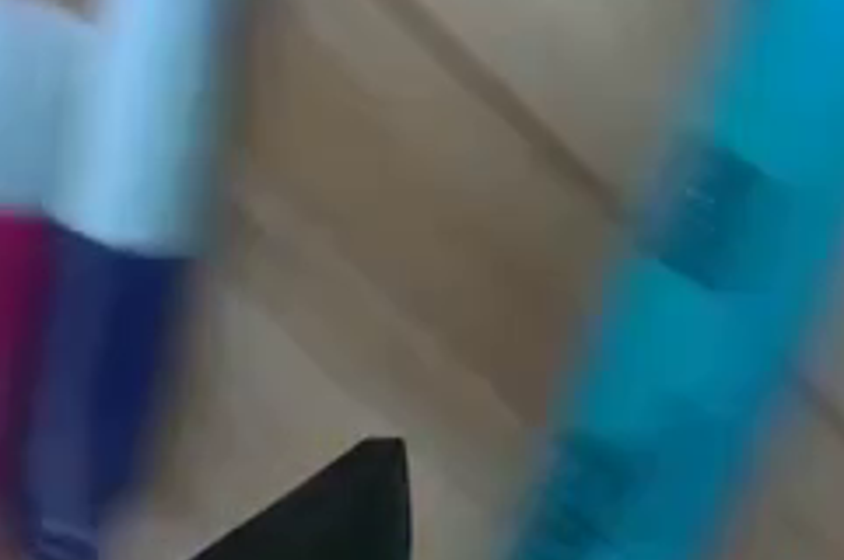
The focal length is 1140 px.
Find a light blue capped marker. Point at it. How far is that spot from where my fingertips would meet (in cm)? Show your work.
Where the fingertips would meet: pixel (660, 471), depth ≈ 10.9 cm
Light blue capped marker: pixel (691, 344), depth ≈ 10.3 cm
Ahead = object depth − fingertip depth = 10.3 − 10.9 = -0.6 cm
Right of the fingertips ≈ 0.2 cm
Down from the fingertips ≈ -1.2 cm
Total distance = √(ahead² + right² + down²) = √((-0.6)² + 0.2² + (-1.2)²) = 1.4 cm
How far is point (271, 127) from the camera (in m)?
0.115
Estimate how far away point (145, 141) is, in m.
0.109
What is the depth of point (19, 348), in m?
0.112
